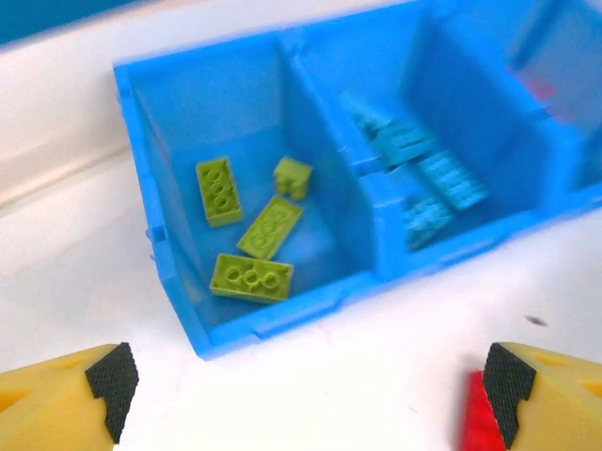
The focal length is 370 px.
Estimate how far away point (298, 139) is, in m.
0.36
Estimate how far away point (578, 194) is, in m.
0.32
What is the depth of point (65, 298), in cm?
32.0
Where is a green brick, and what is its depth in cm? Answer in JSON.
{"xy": [275, 223], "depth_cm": 34.2}
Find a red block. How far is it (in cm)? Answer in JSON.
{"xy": [482, 436], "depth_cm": 26.1}
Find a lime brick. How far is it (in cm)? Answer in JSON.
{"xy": [243, 277], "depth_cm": 31.1}
